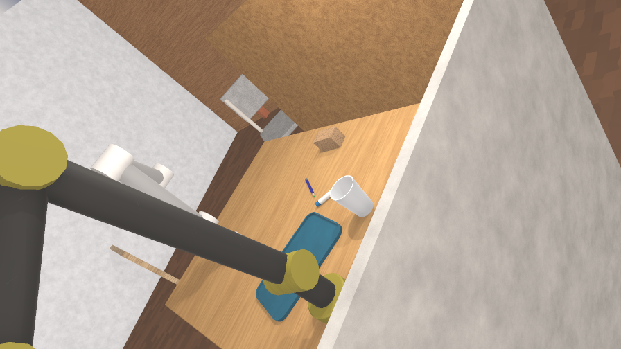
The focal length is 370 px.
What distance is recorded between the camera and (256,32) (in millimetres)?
1503

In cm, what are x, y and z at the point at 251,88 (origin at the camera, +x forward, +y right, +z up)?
(265.9, -42.6, 62.7)

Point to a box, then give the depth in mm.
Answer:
(329, 139), 1271 mm

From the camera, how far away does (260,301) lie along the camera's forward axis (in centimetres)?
106.0

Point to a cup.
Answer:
(353, 197)

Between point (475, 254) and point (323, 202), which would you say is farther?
point (323, 202)

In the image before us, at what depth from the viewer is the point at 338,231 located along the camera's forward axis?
3.287 ft

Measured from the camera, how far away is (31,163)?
0.48 meters

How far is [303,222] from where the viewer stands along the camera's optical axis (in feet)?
3.78

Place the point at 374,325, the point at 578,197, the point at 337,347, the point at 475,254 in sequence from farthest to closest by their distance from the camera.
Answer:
the point at 578,197 → the point at 475,254 → the point at 374,325 → the point at 337,347

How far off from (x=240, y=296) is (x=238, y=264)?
0.53m

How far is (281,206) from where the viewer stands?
133.1cm

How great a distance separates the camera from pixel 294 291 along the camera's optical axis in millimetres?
772

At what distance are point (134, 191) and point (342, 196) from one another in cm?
54.9

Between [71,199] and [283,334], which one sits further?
[283,334]

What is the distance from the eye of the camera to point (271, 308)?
1.02 m

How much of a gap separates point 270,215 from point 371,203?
48.7 centimetres

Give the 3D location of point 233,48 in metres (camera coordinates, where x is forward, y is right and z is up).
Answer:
(1.665, -0.349, 0.576)

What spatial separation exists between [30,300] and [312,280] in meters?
0.48
